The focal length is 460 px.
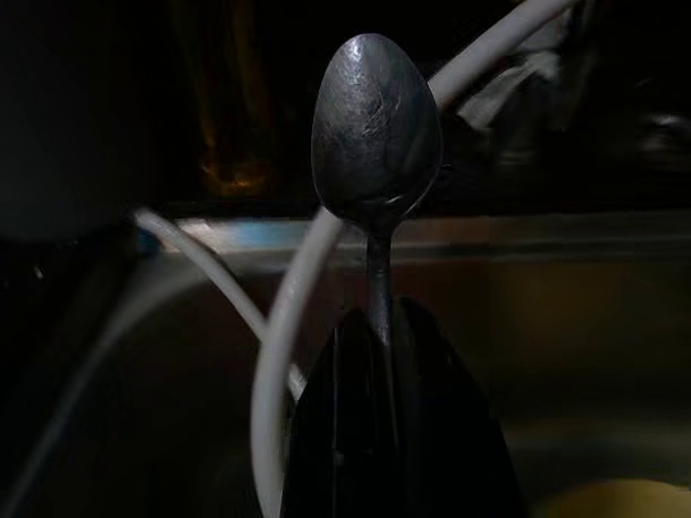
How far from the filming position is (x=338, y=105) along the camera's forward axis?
0.11m

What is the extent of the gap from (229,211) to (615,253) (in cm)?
23.1

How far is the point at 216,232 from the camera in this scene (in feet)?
0.87

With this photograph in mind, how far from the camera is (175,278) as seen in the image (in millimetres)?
256

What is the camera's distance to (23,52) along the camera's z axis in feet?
0.65

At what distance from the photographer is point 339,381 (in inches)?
3.10

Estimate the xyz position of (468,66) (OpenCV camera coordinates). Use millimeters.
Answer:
(39, -62, 145)

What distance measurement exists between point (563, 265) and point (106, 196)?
264 millimetres

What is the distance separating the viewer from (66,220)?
0.24m

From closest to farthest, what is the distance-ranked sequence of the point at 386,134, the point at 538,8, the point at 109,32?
1. the point at 386,134
2. the point at 538,8
3. the point at 109,32

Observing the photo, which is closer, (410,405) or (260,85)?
(410,405)

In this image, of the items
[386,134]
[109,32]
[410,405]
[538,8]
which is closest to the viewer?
[410,405]

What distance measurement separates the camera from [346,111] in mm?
108

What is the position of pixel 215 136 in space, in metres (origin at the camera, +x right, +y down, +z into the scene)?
(-0.080, -0.075, 0.278)

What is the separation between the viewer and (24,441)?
0.614 feet

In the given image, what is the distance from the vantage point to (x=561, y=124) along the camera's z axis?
0.924 ft

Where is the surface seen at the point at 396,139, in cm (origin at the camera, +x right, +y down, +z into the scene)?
(1.2, -2.8, 10.8)

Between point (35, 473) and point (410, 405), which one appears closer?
point (410, 405)

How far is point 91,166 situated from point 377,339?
206mm

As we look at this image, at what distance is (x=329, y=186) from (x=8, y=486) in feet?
0.58

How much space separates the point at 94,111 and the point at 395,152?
18.9 cm

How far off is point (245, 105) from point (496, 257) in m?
0.17

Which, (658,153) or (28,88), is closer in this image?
(28,88)
